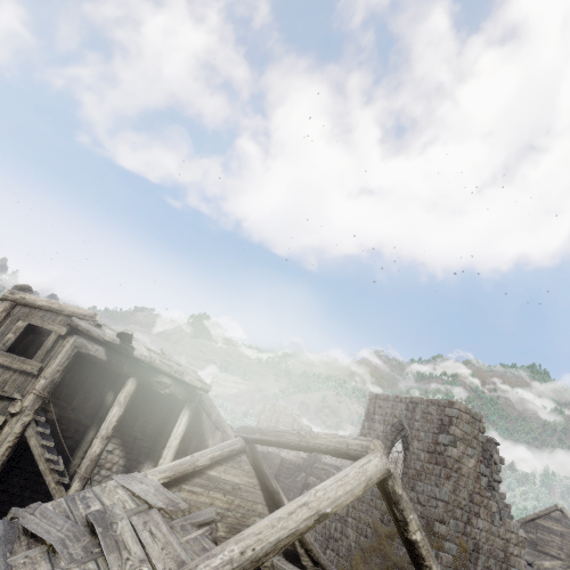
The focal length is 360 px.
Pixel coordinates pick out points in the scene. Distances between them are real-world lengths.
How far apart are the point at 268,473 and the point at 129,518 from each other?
4980 mm

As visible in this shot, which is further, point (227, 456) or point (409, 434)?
point (409, 434)

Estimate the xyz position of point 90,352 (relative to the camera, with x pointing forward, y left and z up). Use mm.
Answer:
(12130, 6187, -2188)

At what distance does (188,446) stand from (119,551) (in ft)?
35.7

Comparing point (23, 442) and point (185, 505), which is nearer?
point (185, 505)

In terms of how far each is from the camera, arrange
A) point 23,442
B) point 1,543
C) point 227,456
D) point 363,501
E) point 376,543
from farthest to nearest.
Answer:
point 363,501, point 376,543, point 23,442, point 227,456, point 1,543

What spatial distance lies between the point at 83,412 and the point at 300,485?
2691 cm

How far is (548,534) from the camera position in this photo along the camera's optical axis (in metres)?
22.8

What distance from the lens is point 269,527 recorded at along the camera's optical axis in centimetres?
492

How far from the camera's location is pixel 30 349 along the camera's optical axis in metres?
18.9

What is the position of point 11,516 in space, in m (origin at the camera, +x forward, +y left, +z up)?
(6.84, 4.79, -4.10)

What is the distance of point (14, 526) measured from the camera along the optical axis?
6.56m

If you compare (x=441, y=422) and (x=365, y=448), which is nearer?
(x=365, y=448)

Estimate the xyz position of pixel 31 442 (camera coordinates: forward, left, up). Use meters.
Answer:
(11.09, 7.28, -4.57)

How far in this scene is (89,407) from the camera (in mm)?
13850

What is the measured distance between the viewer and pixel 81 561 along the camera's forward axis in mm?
5267

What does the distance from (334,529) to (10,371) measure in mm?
16041

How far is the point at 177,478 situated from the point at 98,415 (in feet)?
21.8

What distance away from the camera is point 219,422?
16.2 metres

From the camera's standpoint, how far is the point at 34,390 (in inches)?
444

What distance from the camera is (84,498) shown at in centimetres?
734

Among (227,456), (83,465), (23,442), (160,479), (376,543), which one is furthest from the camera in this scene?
(376,543)

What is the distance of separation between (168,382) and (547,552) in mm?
26173
